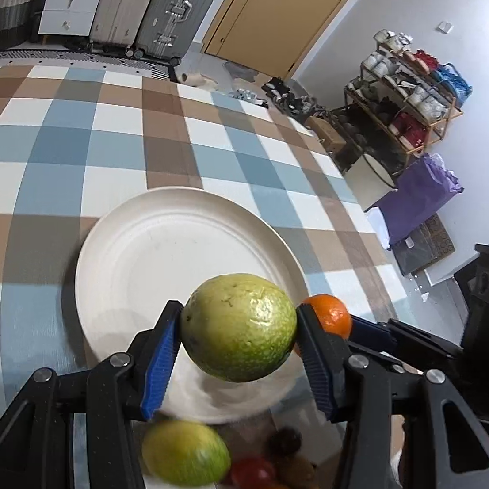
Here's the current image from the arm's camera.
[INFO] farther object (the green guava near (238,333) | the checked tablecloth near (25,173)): the checked tablecloth
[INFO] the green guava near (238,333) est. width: 4.5cm
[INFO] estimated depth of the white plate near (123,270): 19.6cm
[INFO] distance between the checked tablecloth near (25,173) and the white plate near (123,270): 14.2cm
